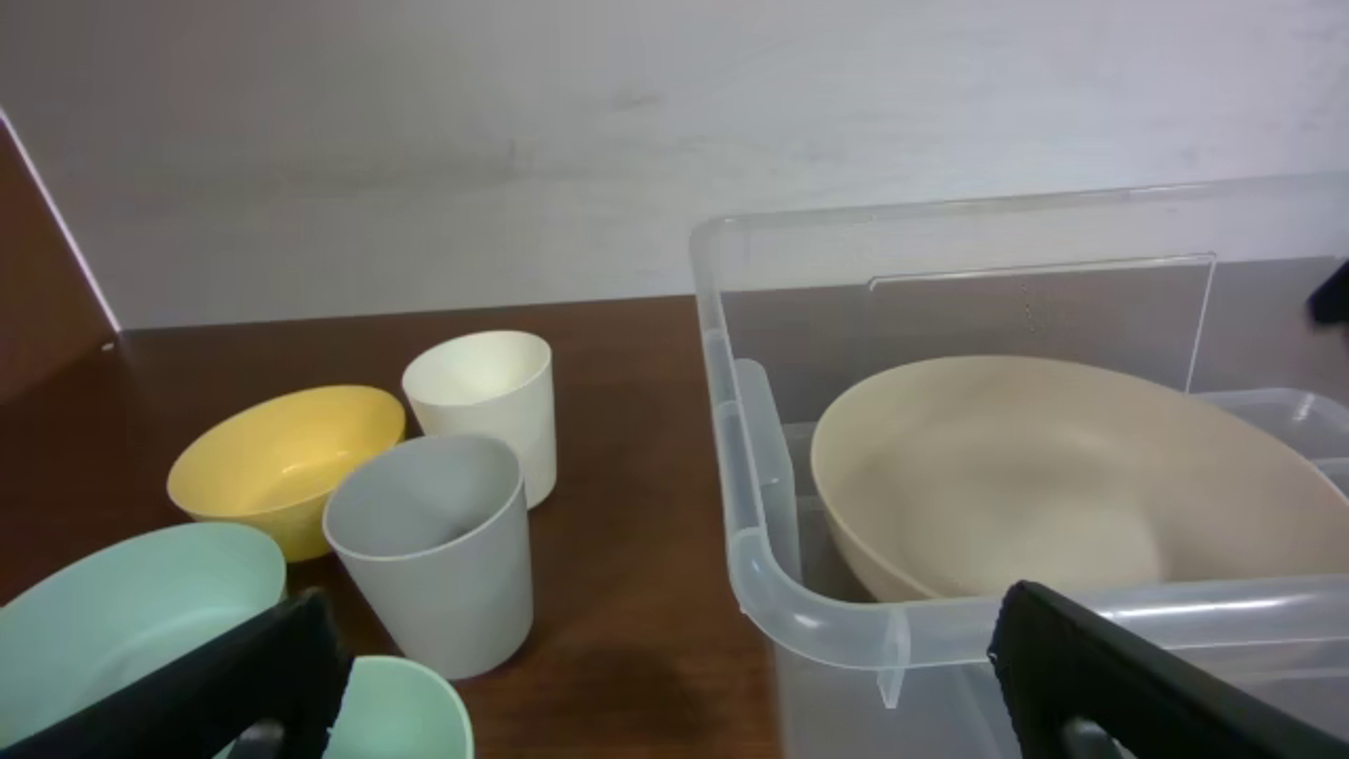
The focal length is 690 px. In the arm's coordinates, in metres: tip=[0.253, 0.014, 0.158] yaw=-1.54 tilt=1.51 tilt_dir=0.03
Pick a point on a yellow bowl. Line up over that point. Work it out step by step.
Yellow bowl: at (256, 475)
Where the gripper would land: below the picture
Gap right in the picture ≈ -0.255 m
Gap up in the picture ≈ 0.252 m
Picture right, in the arm's axes = (cos(yaw), sin(yaw)) = (cos(-1.54), sin(-1.54)) = (0.031, -1.000)
Picture up, in the arm's axes = (-sin(yaw), cos(yaw)) = (1.000, 0.031)
Move = gap right · picture right + gap up · picture up = -0.255 · (0.031, -1.000) + 0.252 · (1.000, 0.031) = (0.244, 0.263) m
Goal = tip + move = (0.253, 0.014) + (0.244, 0.263) = (0.497, 0.277) m
Length of the move = √(0.244² + 0.263²) = 0.359 m
Already lined up (within 0.02 m)? 0.359 ≥ 0.02, so no
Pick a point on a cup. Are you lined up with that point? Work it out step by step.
Cup: at (479, 380)
Where the gripper would land: below the picture
Gap right in the picture ≈ -0.115 m
Gap up in the picture ≈ 0.263 m
Picture right, in the arm's axes = (cos(yaw), sin(yaw)) = (cos(-1.54), sin(-1.54)) = (0.031, -1.000)
Picture up, in the arm's axes = (-sin(yaw), cos(yaw)) = (1.000, 0.031)
Move = gap right · picture right + gap up · picture up = -0.115 · (0.031, -1.000) + 0.263 · (1.000, 0.031) = (0.259, 0.123) m
Goal = tip + move = (0.253, 0.014) + (0.259, 0.123) = (0.512, 0.137) m
Length of the move = √(0.259² + 0.123²) = 0.287 m
Lined up (within 0.02 m)? 0.287 ≥ 0.02, so no
